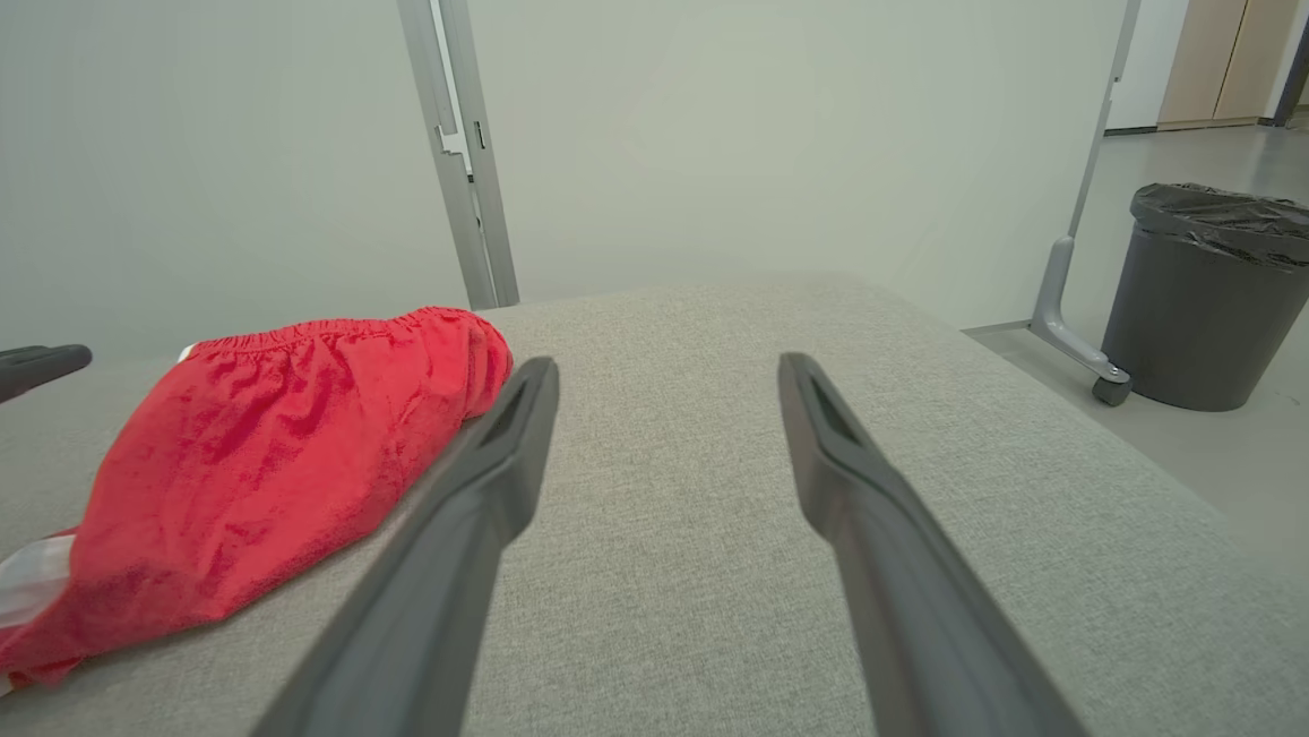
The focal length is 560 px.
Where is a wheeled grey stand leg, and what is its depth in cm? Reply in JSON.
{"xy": [1071, 342], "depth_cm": 100.2}
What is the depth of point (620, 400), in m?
0.36
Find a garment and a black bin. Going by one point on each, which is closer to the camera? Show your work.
Garment: pixel (263, 476), depth ≈ 26.9 cm
Black bin: pixel (1224, 297), depth ≈ 79.4 cm
Compare the depths: 26.9 < 79.4
Closer: garment
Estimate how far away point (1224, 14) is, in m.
2.64
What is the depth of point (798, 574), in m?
0.25
